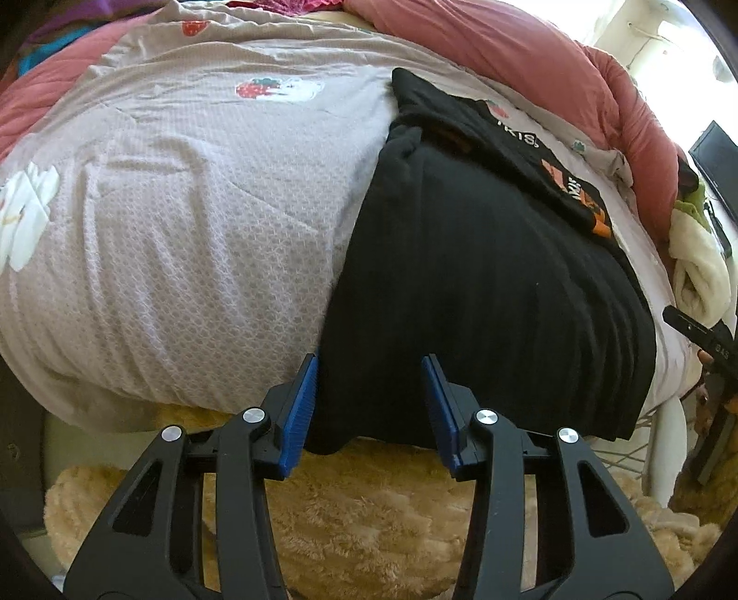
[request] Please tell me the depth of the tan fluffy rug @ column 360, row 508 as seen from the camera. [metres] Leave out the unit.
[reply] 0.112
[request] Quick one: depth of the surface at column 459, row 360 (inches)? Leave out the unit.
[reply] 5.2
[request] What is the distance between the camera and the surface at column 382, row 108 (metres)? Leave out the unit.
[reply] 0.249
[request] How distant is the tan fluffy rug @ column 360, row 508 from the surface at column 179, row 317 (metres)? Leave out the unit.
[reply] 0.125
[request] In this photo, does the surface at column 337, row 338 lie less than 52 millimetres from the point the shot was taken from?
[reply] no
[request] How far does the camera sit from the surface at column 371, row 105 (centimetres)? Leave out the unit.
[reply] 24.4
